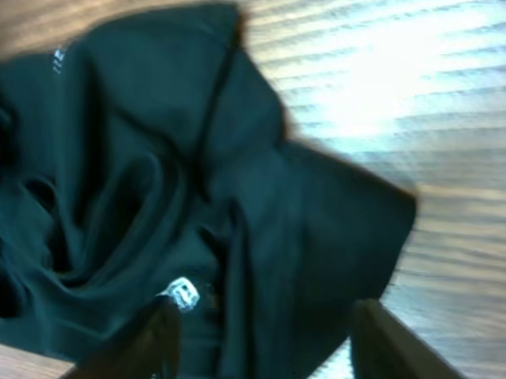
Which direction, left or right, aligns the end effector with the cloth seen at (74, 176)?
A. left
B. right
A. left
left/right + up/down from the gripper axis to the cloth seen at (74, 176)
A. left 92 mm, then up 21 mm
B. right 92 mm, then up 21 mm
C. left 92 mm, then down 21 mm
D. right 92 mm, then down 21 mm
C. left 92 mm, then down 21 mm
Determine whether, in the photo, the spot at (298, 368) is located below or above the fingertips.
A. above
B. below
B. below
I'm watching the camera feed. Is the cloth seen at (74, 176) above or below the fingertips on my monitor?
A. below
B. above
B. above
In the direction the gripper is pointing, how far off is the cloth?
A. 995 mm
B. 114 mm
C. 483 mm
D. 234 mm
B. 114 mm
